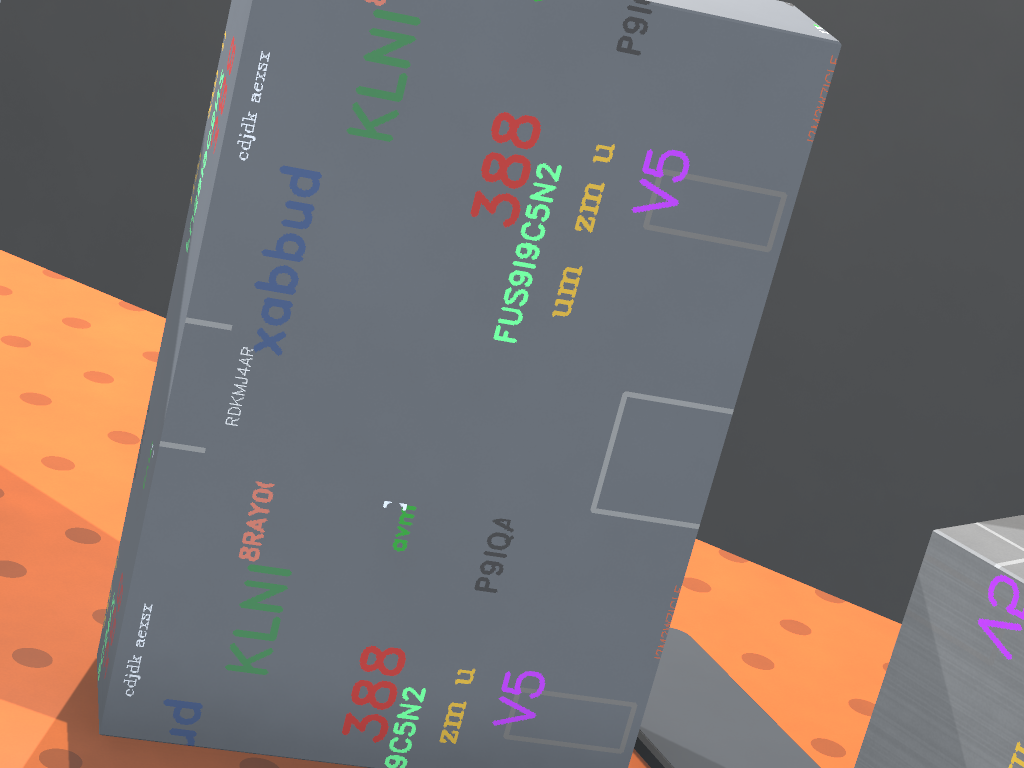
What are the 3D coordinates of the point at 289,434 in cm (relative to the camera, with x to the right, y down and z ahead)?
(-7.4, 1.7, 78.3)

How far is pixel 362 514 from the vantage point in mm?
799

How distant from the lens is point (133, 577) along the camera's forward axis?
31.19 inches

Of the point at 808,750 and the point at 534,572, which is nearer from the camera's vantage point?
the point at 534,572

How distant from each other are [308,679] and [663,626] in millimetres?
127

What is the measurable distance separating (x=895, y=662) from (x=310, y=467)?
0.203 metres

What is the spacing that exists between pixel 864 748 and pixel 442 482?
0.166m

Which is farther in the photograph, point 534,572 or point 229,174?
point 534,572

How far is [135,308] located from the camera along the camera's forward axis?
122.2 centimetres

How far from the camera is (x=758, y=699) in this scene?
0.967 meters

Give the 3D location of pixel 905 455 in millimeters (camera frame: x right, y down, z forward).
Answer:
(209, 38, 1251)

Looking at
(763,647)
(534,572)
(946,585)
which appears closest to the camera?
(946,585)

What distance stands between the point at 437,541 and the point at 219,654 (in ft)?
0.277

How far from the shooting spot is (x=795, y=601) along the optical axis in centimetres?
107.2

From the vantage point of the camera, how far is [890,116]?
121.7 cm

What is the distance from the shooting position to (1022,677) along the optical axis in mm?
709

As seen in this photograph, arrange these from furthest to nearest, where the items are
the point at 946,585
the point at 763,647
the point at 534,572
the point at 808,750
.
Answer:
the point at 763,647, the point at 808,750, the point at 534,572, the point at 946,585

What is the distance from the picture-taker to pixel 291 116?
2.435 feet

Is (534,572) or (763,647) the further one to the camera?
(763,647)

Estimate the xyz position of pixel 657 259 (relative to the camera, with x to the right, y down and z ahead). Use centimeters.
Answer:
(4.8, -4.1, 78.3)

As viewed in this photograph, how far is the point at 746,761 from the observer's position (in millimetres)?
894

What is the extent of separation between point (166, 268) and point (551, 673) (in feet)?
2.162

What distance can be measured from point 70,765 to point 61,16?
73.6 centimetres
